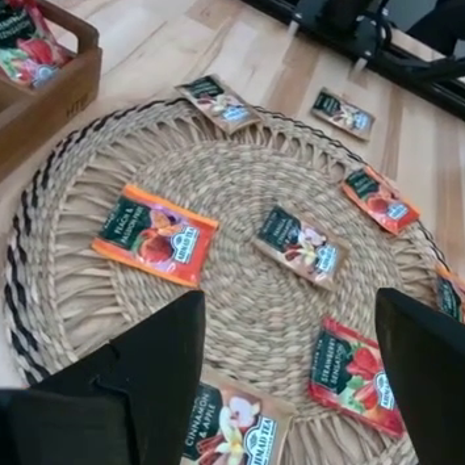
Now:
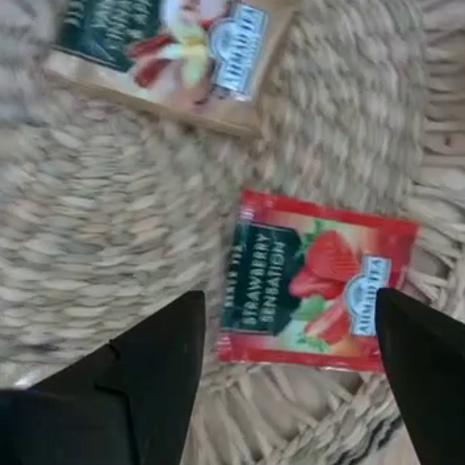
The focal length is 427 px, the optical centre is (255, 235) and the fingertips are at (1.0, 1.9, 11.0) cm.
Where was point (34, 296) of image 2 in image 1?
[218, 335]
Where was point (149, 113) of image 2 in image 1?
[285, 274]
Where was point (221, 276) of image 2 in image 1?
[310, 355]
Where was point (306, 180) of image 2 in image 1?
[351, 323]
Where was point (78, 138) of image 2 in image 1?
[253, 274]
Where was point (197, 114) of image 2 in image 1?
[308, 277]
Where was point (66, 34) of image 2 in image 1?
[260, 234]
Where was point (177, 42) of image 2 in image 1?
[303, 248]
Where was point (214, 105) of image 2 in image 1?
[315, 275]
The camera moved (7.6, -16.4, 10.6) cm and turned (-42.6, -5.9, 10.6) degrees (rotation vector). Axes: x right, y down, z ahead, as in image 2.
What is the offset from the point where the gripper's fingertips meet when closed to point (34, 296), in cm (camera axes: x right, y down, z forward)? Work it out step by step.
In image 1: (218, 335)
Lens distortion: small
With the camera's turn undone = (218, 335) rotated by (42.6, 5.9, -10.6) degrees = (250, -2)
Parallax in y = -2 - 296 = -298 px
Pixels from centre = -2 - 235 = -237 px
Depth = (focal length * move down - pixels from centre * move ahead) / parallax = (427 * (-16.4) - (-237) * 10.6) / (-298) = (-7002.8 - (-2512.2)) / (-298) = -4490.6 / (-298) = 15.1 cm
Right of the camera = (x - centre x) * depth / focal length = (34 - 255) * 15.1 / 427 = -7.8 cm
Down from the camera = (y - centre y) * depth / focal length = (296 - 235) * 15.1 / 427 = 2.2 cm
From the fingertips = (right, down, depth) - fingertips = (-7.8, 2.2, 15.1) - (1.0, 1.9, 11.0) = (-8.8, 0.3, 4.1) cm
Between the fingers? no
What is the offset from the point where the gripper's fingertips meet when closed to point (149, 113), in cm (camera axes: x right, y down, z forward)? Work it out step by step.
In image 1: (285, 274)
Lens distortion: small
With the camera's turn undone = (285, 274) rotated by (42.6, 5.9, -10.6) degrees = (318, -106)
Parallax in y = -106 - 113 = -219 px
Pixels from centre = -106 - 235 = -341 px
Depth = (focal length * move down - pixels from centre * move ahead) / parallax = (427 * (-16.4) - (-341) * 10.6) / (-219) = (-7002.8 - (-3614.6)) / (-219) = -3388.2 / (-219) = 15.5 cm
Right of the camera = (x - centre x) * depth / focal length = (149 - 255) * 15.5 / 427 = -3.8 cm
Down from the camera = (y - centre y) * depth / focal length = (113 - 235) * 15.5 / 427 = -4.4 cm
From the fingertips = (right, down, depth) - fingertips = (-3.8, -4.4, 15.5) - (1.0, 1.9, 11.0) = (-4.8, -6.3, 4.5) cm
Between the fingers? no
